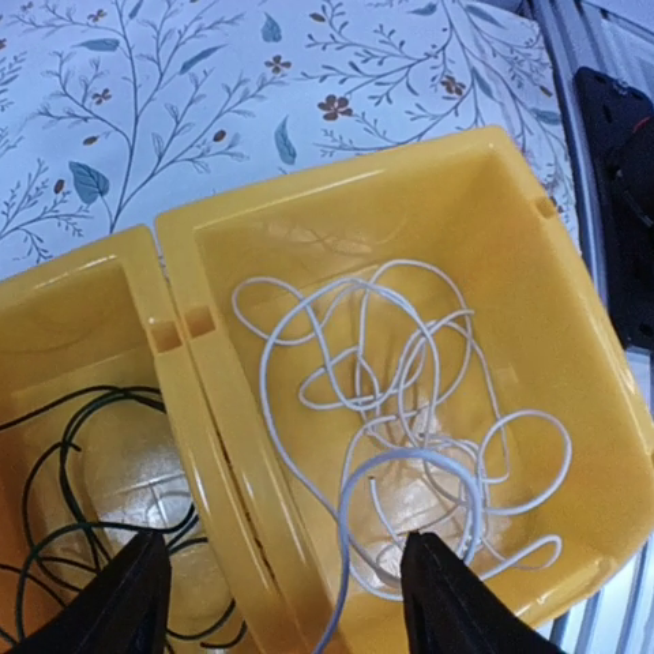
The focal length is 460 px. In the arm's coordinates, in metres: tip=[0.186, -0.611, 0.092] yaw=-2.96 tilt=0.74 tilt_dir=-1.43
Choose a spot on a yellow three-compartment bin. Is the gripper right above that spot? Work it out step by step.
Yellow three-compartment bin: at (457, 203)
Going straight down, the gripper lands at: (285, 550)
Offset right in the picture ≈ 0.064 m
Offset up in the picture ≈ 0.109 m
Picture right, in the arm's axes = (cos(yaw), sin(yaw)) = (cos(-2.96), sin(-2.96)) = (-0.984, -0.181)
Picture up, in the arm's axes = (-sin(yaw), cos(yaw)) = (0.181, -0.984)
Move = offset right · picture right + offset up · picture up = 0.064 · (-0.984, -0.181) + 0.109 · (0.181, -0.984) = (-0.043, -0.119) m
New position = tip + move = (0.186, -0.611) + (-0.043, -0.119) = (0.143, -0.730) m
Length of the move = √((-0.043)² + (-0.119)²) = 0.127 m
Lined up (within 0.02 m)? 0.127 ≥ 0.02, so no
